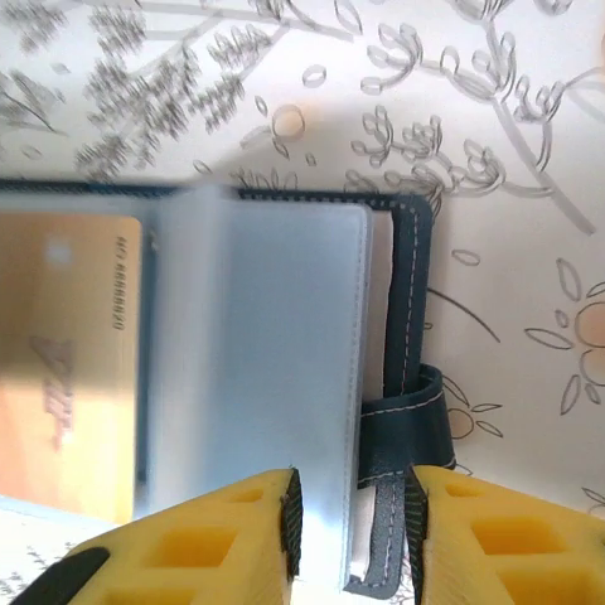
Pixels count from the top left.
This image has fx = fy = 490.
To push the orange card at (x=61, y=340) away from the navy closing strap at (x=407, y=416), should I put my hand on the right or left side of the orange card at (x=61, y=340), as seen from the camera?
right
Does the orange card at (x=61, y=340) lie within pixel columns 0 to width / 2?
yes
